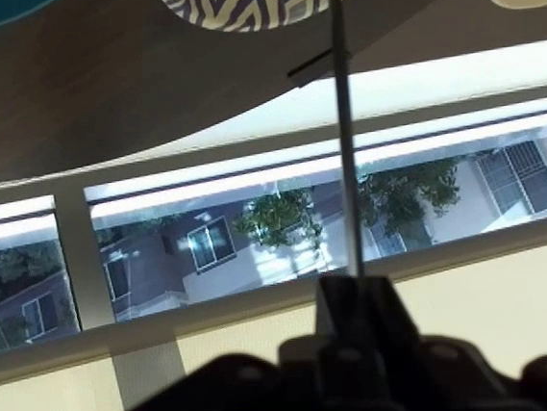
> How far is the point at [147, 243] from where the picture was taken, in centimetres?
About 107.9 cm
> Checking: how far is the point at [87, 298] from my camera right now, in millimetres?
About 952 mm
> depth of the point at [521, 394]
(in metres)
About 0.122 m
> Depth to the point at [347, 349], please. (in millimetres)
About 128 mm
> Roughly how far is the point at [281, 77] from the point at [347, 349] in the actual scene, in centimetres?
About 46.7 cm
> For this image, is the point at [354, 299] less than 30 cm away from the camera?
Yes
